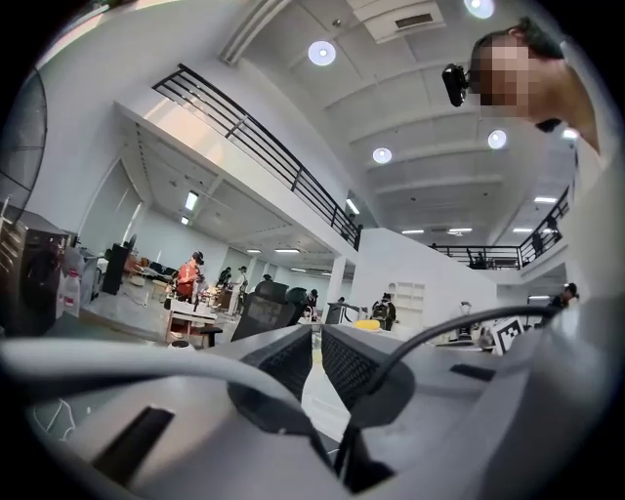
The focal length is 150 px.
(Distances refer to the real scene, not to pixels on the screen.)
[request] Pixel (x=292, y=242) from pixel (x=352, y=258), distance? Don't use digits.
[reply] one hundred ninety-one centimetres
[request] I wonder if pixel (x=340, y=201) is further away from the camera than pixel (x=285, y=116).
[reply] yes
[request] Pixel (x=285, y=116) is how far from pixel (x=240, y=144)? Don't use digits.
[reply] one hundred fifty-four centimetres
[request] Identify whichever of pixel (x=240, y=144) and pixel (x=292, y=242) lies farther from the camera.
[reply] pixel (x=292, y=242)
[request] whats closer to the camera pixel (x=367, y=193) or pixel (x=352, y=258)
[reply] pixel (x=352, y=258)
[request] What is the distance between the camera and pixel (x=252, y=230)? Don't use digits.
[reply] four hundred thirty-two centimetres
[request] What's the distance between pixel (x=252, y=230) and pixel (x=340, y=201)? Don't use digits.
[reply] two hundred eighty-four centimetres
